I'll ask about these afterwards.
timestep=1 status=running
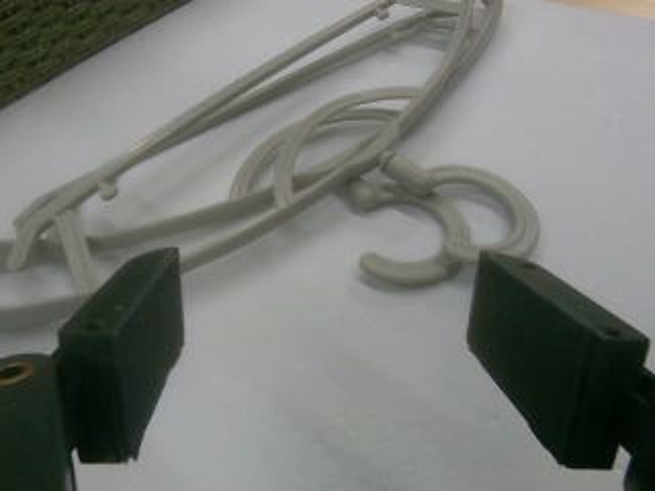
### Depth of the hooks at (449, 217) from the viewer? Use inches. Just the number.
9.0

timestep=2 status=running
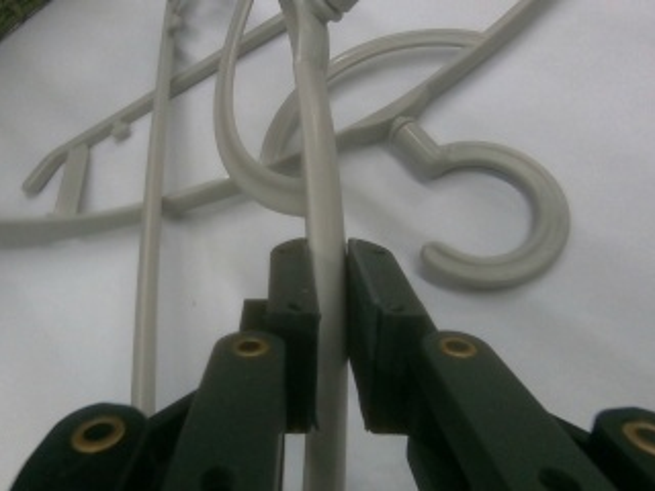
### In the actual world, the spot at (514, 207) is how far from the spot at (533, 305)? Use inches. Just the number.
1.6

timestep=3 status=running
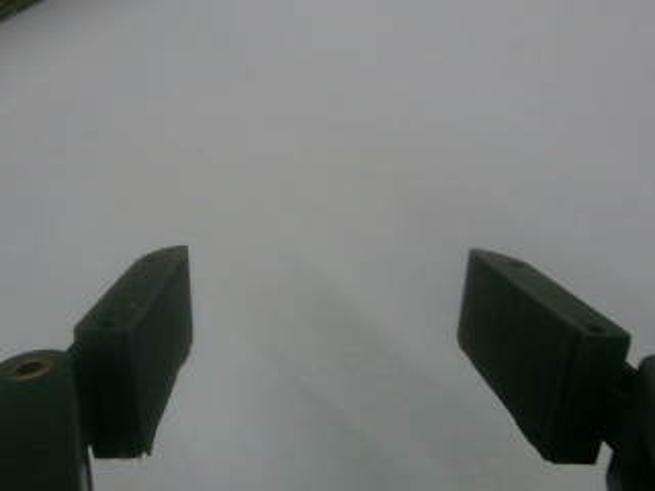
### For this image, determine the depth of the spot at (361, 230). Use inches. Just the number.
8.6

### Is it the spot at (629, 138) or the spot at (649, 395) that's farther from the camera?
spot at (629, 138)

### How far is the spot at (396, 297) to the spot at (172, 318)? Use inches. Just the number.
5.2

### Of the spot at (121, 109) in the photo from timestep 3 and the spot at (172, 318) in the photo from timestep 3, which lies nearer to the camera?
spot at (172, 318) in the photo from timestep 3

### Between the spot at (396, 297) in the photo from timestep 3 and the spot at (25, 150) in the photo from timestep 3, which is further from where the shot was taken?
spot at (25, 150) in the photo from timestep 3

